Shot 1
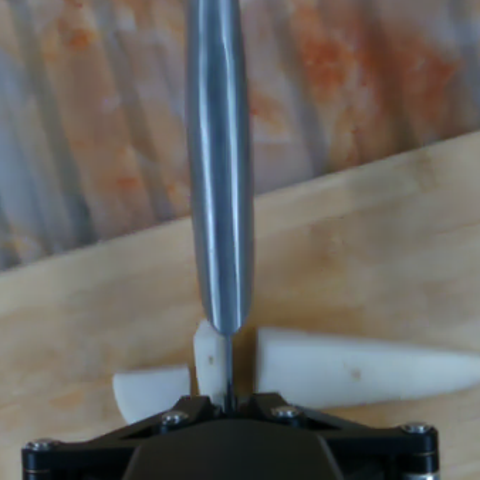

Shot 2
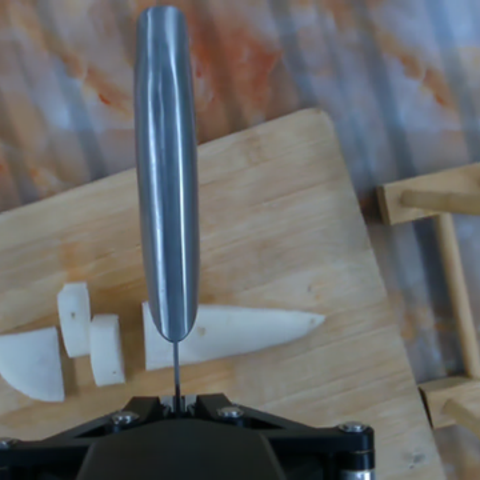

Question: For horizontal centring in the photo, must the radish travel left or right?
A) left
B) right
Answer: B)

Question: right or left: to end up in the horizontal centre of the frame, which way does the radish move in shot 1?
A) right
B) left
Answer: B)

